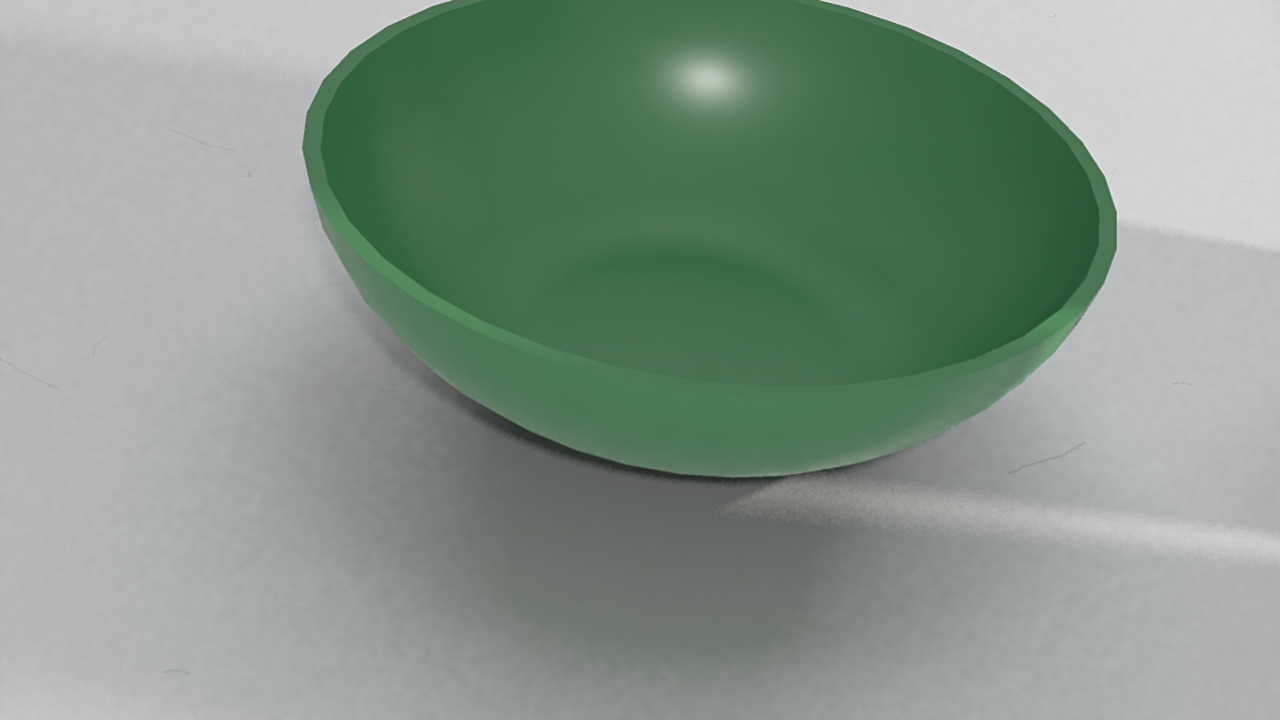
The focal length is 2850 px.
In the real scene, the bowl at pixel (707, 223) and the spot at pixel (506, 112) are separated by 4.2 cm, point to point.
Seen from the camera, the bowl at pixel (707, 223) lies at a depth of 52.8 cm.
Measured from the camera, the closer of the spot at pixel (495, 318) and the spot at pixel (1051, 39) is the spot at pixel (495, 318).
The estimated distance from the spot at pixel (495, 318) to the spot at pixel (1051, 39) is 17.9 cm.
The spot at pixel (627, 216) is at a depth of 52.6 cm.
